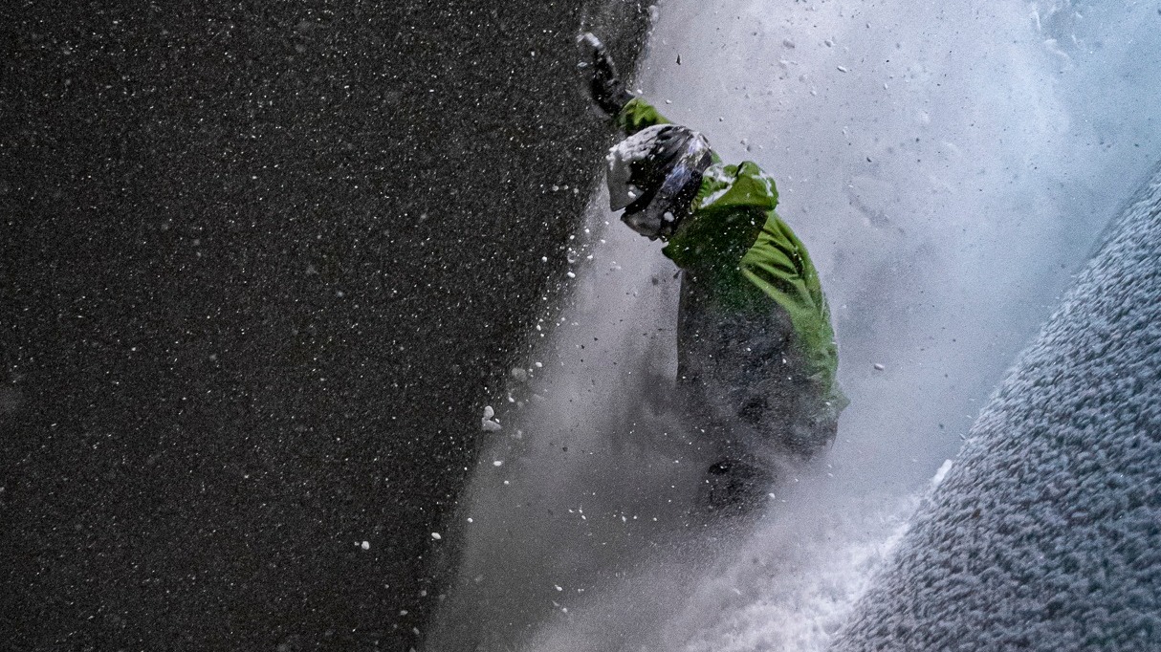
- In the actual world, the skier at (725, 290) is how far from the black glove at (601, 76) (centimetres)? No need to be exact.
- The distance separating the skier at (725, 290) and the black glove at (601, 76) is roughly 72 centimeters.
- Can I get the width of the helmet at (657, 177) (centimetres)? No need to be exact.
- The helmet at (657, 177) measures 22 centimeters across.
